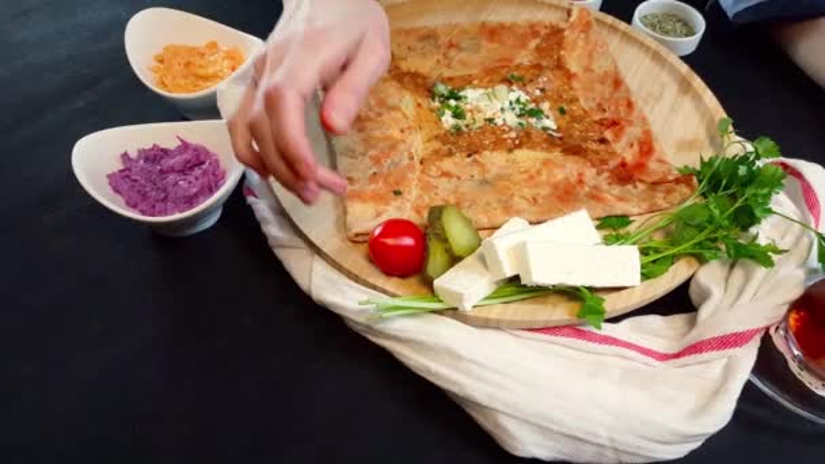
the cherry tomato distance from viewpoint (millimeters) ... 513
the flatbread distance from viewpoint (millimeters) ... 602
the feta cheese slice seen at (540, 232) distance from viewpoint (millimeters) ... 514
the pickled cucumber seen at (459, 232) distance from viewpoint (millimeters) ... 517
